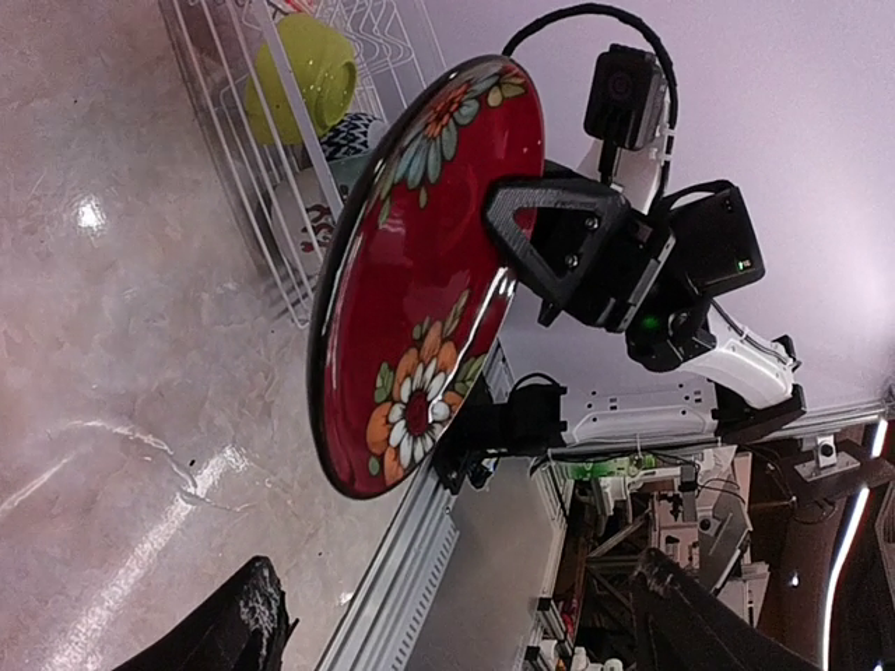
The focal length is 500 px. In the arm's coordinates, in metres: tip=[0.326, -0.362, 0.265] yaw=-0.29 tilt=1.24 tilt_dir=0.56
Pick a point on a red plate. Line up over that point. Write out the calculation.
Red plate: pixel (414, 287)
Where the gripper would land: (53, 503)
Gap right in the image ≈ 0.038 m
Gap up in the image ≈ 0.090 m
Image right, in the arm's axes = (cos(yaw), sin(yaw)) = (cos(-0.29), sin(-0.29)) = (0.958, -0.286)
Image up, in the arm's axes = (-sin(yaw), cos(yaw)) = (0.286, 0.958)
Move = gap right * image right + gap up * image up = 0.038 * (0.958, -0.286) + 0.090 * (0.286, 0.958) = (0.062, 0.075) m
New position = tip + move = (0.326, -0.362) + (0.062, 0.075) = (0.388, -0.287) m
Distance to move = sqrt(0.062^2 + 0.075^2) = 0.097 m
Lined up before moving (within 0.02 m)? 0.097 >= 0.02, so no
